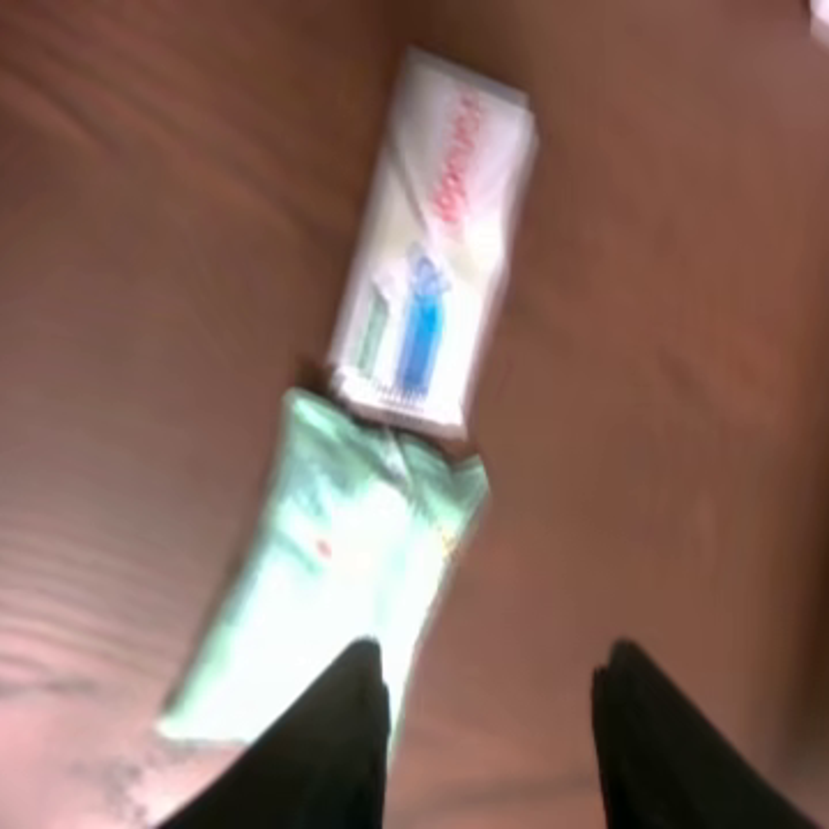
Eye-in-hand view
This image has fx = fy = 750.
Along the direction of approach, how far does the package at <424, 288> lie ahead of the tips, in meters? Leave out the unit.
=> 0.202
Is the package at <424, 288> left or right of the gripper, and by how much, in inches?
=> 0.9 left
